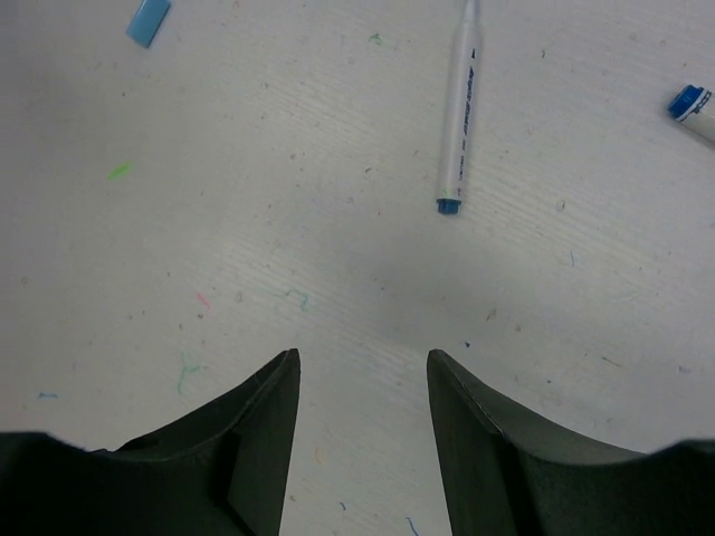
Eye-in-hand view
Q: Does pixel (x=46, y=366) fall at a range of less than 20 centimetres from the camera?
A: No.
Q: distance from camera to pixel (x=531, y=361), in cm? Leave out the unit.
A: 22.7
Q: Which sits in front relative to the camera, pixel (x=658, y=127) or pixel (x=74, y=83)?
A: pixel (x=658, y=127)
